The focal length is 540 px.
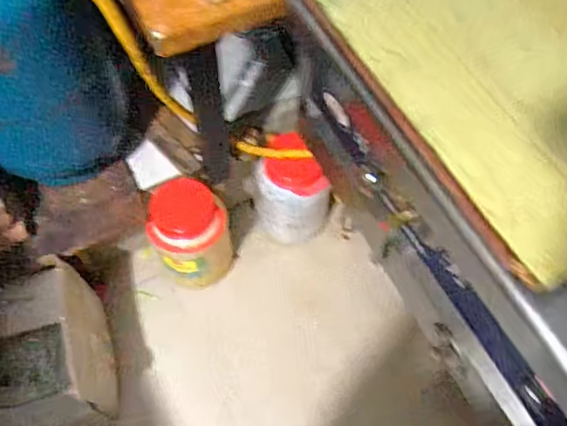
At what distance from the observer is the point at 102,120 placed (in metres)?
1.07

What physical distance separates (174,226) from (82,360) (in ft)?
1.02

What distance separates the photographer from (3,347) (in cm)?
105.7

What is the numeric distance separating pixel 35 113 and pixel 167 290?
1.710 ft

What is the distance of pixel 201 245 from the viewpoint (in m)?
1.11

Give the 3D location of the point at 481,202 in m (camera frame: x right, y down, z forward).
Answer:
(0.167, -0.009, 0.455)

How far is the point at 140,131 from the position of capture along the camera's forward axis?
1153 millimetres

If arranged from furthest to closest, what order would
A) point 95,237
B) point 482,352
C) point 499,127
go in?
point 95,237 > point 482,352 > point 499,127

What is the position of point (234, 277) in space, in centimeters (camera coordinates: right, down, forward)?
(-12.0, 15.6, 131.1)

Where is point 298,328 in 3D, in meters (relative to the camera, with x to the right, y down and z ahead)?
(0.036, 0.271, 1.265)

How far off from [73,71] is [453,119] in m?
0.72

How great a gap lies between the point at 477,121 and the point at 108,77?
757 millimetres

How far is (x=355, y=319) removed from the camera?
1.25 m

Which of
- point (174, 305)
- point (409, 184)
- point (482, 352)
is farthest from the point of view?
point (174, 305)

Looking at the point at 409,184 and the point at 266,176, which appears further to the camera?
the point at 266,176

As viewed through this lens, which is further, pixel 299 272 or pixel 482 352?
pixel 299 272

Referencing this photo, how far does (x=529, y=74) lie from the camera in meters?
0.51

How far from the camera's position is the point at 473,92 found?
1.668 ft

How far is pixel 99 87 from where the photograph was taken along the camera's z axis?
1.02 m

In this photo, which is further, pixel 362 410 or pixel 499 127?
pixel 362 410

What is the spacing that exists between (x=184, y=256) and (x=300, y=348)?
0.36 metres

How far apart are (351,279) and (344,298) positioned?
1.83 inches

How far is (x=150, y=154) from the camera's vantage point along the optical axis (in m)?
1.16
